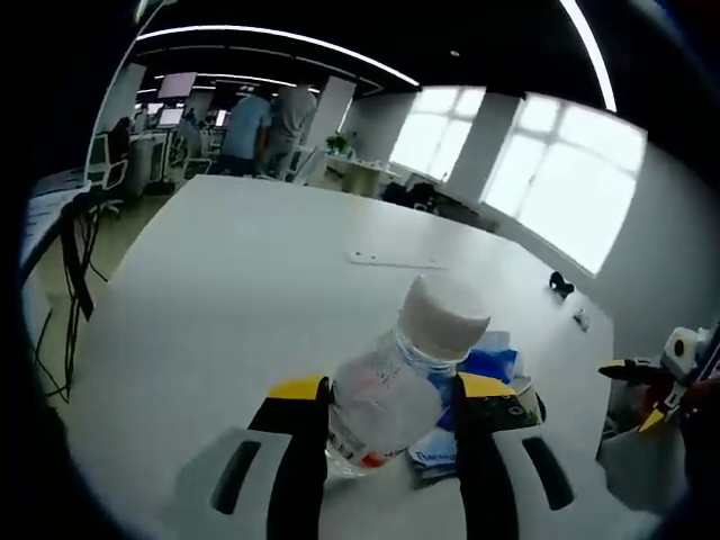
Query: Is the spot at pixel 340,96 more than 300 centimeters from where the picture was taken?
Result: Yes.
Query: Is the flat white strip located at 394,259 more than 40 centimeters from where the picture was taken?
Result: Yes.
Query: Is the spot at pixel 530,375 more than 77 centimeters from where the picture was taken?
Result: No.
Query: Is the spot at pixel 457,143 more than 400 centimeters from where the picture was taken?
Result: No.
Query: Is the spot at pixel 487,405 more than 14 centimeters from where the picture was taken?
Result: No.
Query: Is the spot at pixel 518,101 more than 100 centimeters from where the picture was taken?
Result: Yes.
